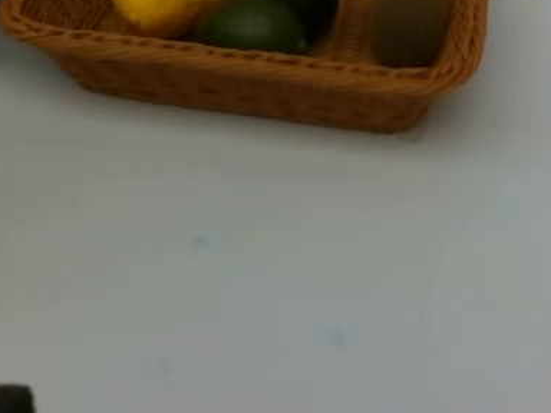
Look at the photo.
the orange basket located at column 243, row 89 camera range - 536mm.
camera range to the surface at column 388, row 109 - 525mm.
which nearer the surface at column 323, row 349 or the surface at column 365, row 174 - The surface at column 323, row 349.
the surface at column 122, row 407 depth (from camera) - 422mm.
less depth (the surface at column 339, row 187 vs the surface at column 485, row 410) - The surface at column 485, row 410.
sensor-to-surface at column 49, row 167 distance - 538mm.
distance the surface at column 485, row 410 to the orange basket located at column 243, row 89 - 242mm.
